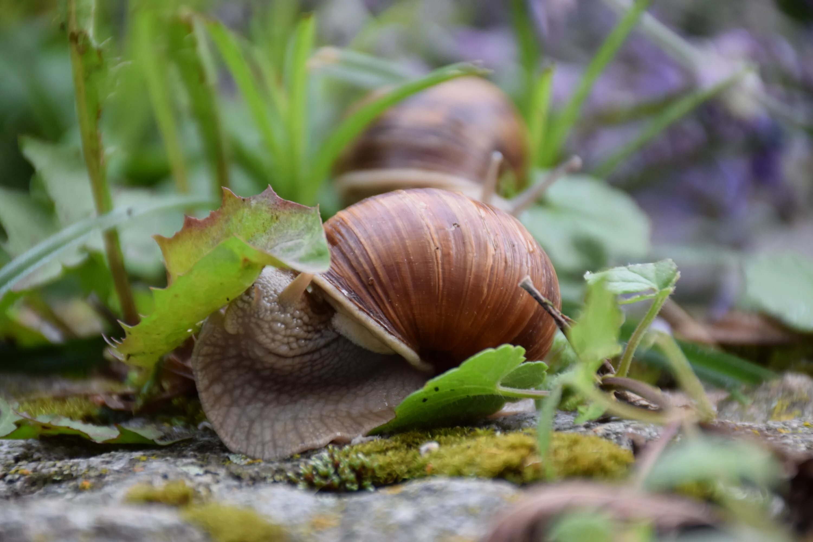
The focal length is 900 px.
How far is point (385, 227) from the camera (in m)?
0.144
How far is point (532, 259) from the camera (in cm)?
14.5
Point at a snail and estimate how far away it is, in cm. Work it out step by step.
Pixel: (371, 322)
Endpoints: (205, 409), (530, 237)
Apparent size = √((530 - 205)² + (409 - 237)²) = 368 px
Physical size ≈ 6.0 cm
Depth = focal length · physical size / apparent size = 900 · 6.0 / 368 = 14.7 cm
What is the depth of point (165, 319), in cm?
13.6
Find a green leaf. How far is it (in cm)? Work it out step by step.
Pixel: (223, 265)
Endpoints: (116, 348), (305, 206)
Apparent size = √((305 - 116)² + (348 - 206)²) = 236 px
Physical size ≈ 3.5 cm
Depth = focal length · physical size / apparent size = 900 · 3.5 / 236 = 13.3 cm
